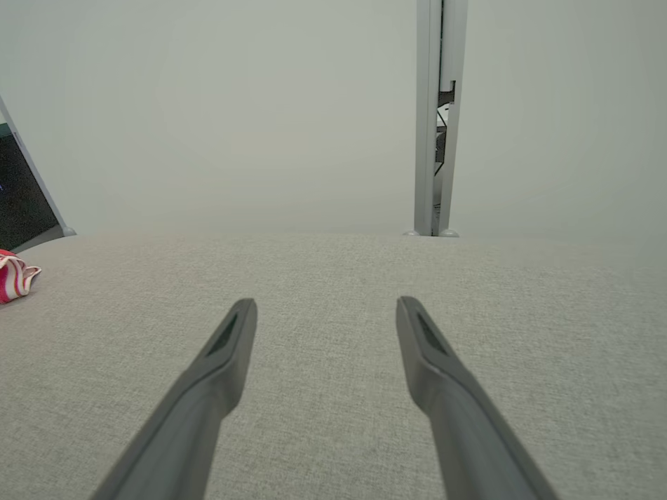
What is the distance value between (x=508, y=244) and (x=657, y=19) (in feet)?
1.317

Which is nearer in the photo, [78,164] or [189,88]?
[189,88]

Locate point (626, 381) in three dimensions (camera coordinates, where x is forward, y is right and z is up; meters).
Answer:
(0.198, 0.172, -0.077)

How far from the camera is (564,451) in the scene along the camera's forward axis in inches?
6.47

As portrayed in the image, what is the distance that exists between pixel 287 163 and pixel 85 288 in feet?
1.470

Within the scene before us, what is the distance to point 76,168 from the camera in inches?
33.72

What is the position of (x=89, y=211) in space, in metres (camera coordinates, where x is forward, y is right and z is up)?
(0.916, -0.659, 0.105)

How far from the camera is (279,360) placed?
233 mm

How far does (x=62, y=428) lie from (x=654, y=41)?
77.7 cm

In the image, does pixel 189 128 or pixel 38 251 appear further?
pixel 189 128

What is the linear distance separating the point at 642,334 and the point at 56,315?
481mm

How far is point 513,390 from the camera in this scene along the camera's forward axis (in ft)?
0.649

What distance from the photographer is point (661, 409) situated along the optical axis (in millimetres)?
181

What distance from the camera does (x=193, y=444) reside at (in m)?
0.063

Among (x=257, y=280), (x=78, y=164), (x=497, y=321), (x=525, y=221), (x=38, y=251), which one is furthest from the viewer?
(x=78, y=164)

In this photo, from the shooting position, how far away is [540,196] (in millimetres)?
618

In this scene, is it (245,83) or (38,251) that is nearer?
(38,251)

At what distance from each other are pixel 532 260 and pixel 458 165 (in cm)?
34.4

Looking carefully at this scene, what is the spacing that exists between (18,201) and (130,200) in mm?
1152

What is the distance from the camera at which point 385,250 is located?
1.256 feet

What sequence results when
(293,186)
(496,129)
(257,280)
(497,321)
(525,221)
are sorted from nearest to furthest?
(497,321), (257,280), (496,129), (525,221), (293,186)

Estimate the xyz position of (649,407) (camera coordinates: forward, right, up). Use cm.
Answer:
(18.3, 17.3, -8.6)

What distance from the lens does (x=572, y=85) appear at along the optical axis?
0.534 meters
